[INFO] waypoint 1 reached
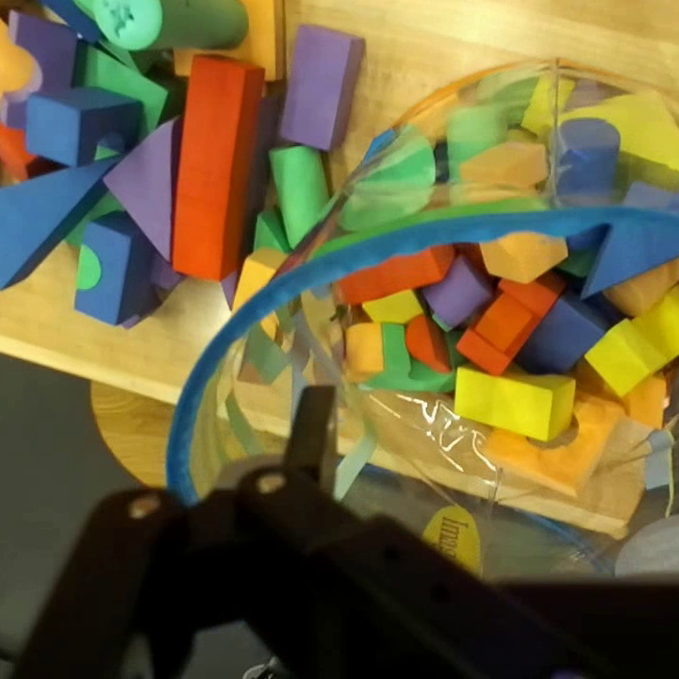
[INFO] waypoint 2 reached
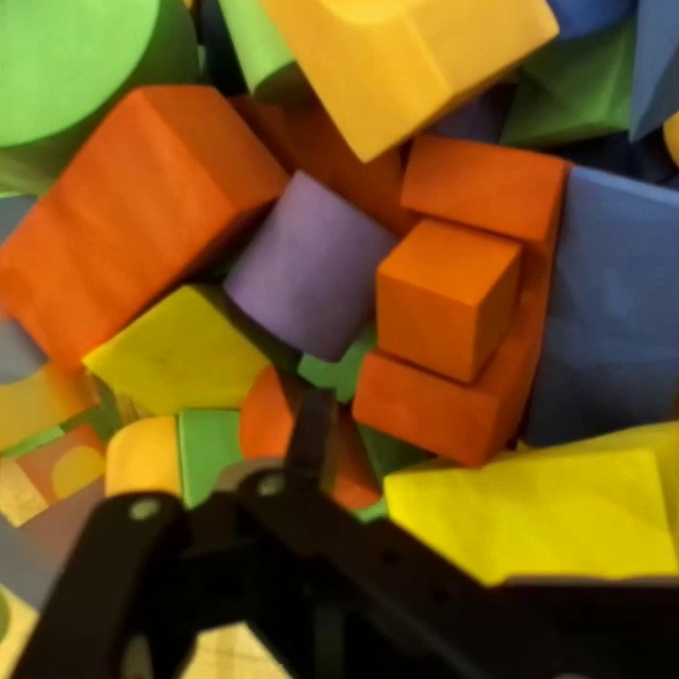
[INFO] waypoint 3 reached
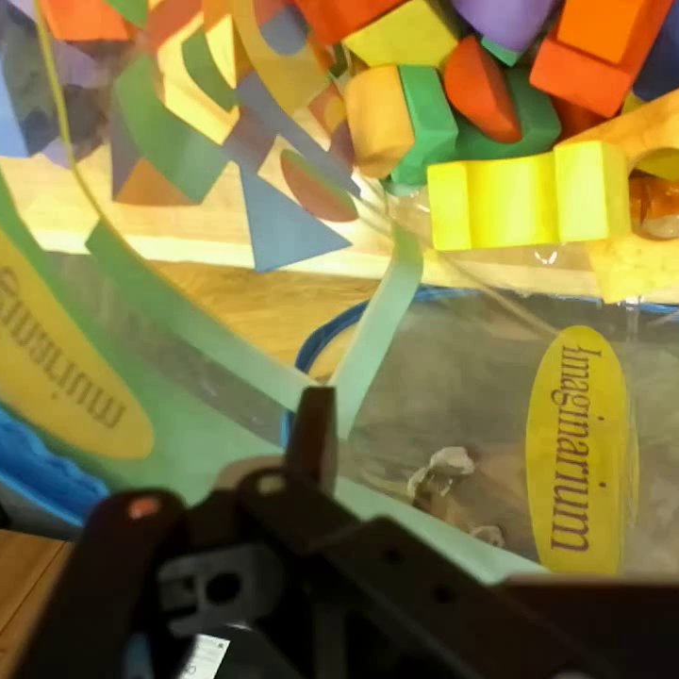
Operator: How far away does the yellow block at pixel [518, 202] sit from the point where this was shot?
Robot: 28.9 cm
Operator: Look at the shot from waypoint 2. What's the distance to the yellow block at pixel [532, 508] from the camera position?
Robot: 15.9 cm
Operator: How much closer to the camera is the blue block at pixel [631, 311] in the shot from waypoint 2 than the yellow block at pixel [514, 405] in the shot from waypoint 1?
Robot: 31.9 cm
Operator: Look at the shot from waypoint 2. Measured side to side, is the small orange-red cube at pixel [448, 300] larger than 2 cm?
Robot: yes
